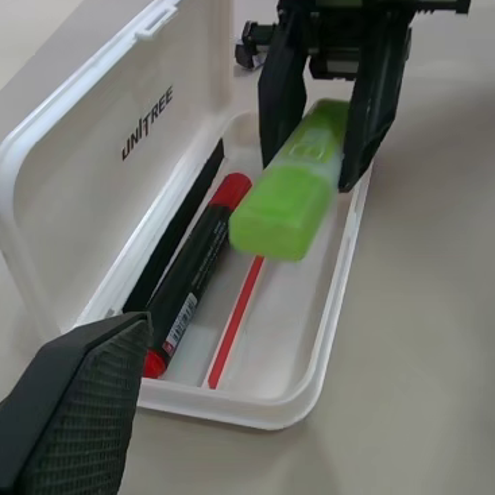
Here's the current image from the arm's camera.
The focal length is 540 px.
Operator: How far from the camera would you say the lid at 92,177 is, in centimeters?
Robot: ~18.7 cm
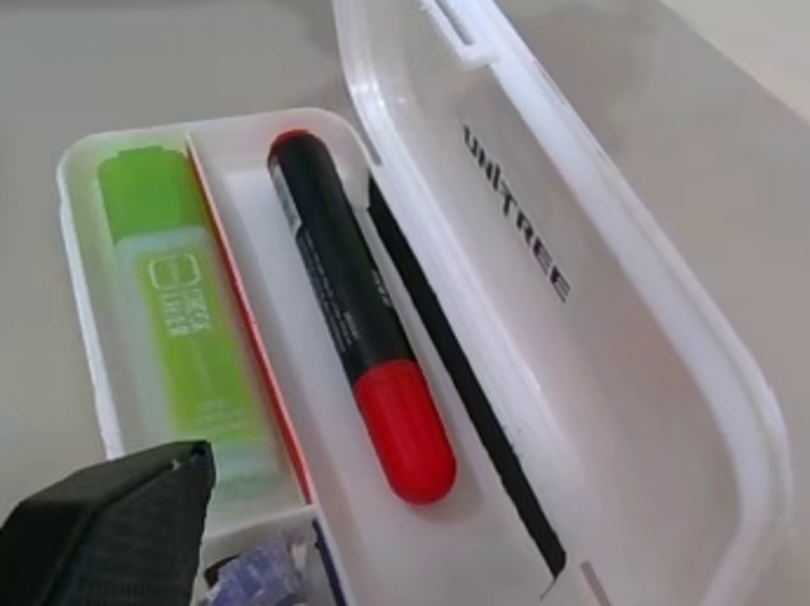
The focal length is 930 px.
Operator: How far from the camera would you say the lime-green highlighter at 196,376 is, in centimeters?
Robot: ~20.3 cm
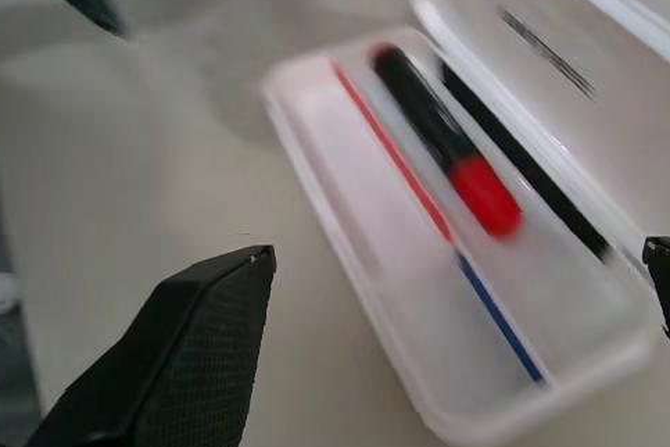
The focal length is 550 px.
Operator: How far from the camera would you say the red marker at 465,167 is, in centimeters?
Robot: ~23.4 cm
